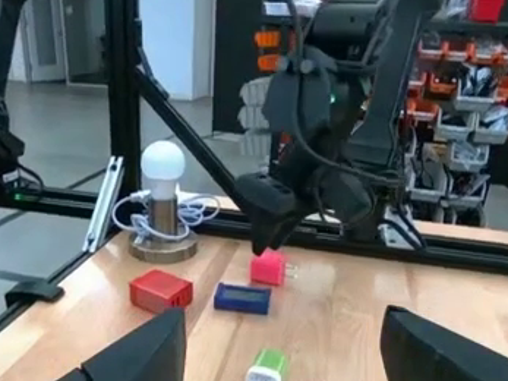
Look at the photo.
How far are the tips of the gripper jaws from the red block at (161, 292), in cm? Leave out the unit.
41.3
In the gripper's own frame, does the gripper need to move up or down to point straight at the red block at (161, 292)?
down
